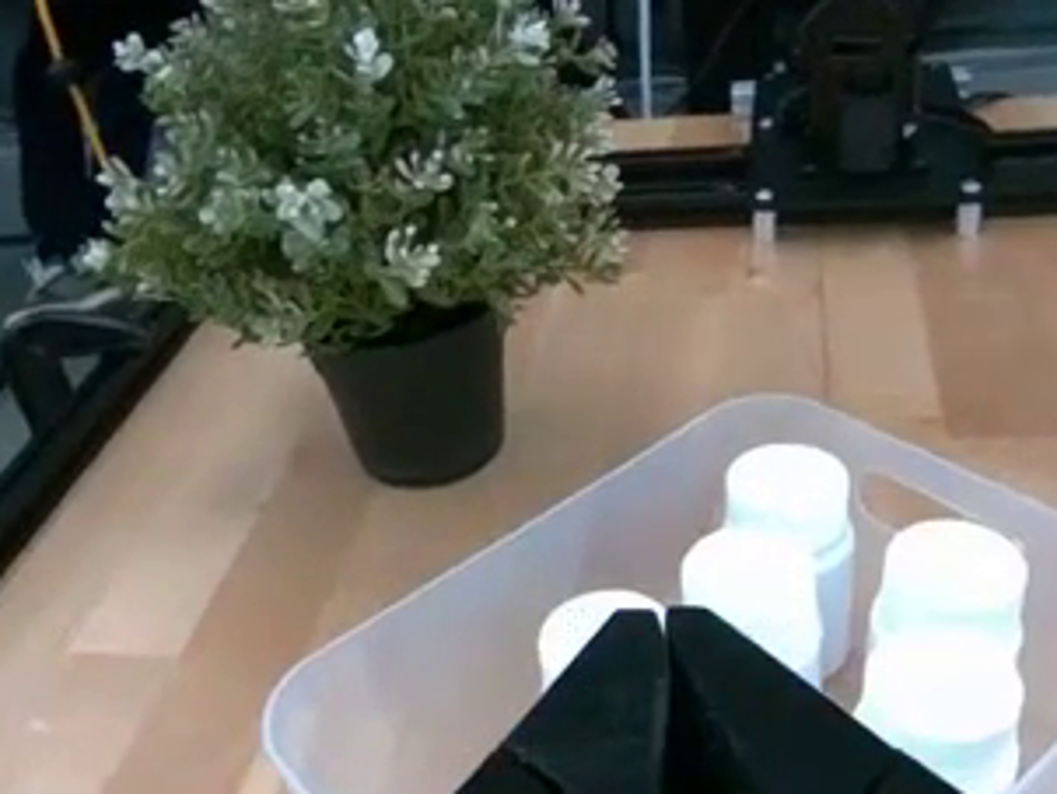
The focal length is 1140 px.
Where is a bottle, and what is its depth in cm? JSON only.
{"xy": [747, 571], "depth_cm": 30.8}
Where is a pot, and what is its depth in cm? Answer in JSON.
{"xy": [414, 383], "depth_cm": 43.3}
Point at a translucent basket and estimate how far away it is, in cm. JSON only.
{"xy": [397, 704], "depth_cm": 32.1}
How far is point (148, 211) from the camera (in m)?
0.39
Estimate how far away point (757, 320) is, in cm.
55.2
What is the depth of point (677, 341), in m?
0.55
